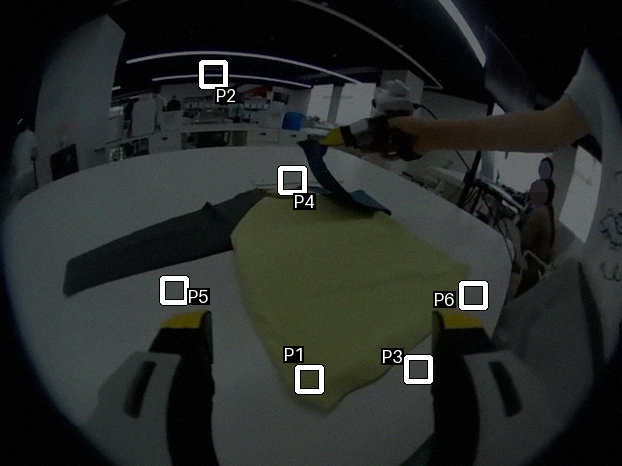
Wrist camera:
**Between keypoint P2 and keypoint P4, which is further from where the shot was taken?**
Keypoint P2.

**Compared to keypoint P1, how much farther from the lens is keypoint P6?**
0.125 m.

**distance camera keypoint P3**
0.160 m.

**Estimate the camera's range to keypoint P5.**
0.190 m.

